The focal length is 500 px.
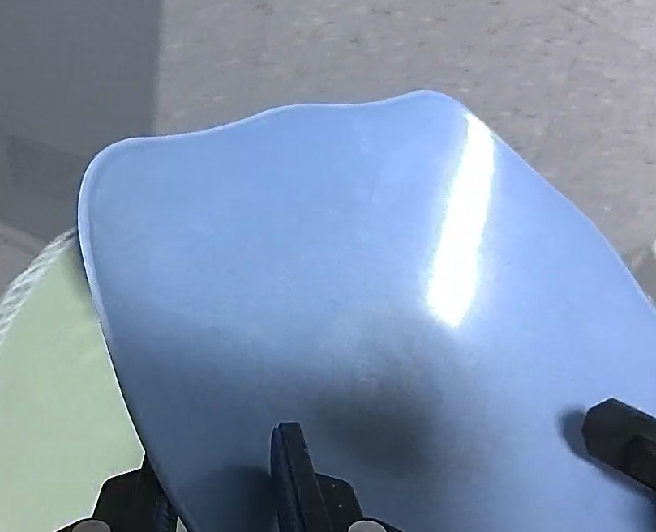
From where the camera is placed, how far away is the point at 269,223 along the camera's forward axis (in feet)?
0.589

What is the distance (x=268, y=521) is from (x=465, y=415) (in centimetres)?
11.2

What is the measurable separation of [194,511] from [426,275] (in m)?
0.149

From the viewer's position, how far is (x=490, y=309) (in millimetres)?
221

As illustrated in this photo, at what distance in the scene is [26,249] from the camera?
1668 mm

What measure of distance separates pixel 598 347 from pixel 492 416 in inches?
2.72

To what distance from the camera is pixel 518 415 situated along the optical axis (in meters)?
0.200

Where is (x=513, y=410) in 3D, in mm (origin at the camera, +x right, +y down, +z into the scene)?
(81, 58, 201)

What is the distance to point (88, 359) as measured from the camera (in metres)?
0.257

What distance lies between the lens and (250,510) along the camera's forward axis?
10.8 cm

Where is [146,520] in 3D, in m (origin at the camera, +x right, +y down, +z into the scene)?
(-0.032, 0.047, 0.082)

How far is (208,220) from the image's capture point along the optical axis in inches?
6.45

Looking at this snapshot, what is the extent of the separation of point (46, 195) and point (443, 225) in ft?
5.300

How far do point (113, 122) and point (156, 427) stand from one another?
130.9 cm

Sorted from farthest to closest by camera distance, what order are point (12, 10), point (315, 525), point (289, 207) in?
1. point (12, 10)
2. point (289, 207)
3. point (315, 525)

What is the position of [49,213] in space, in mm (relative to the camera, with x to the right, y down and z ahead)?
(-930, -195, 1535)

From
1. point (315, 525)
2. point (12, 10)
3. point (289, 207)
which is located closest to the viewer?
point (315, 525)

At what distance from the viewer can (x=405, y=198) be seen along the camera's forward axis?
0.710ft

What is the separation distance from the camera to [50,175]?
143.6 cm

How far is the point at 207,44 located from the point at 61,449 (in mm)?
971

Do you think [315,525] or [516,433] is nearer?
[315,525]

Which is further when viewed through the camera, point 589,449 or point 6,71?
point 6,71
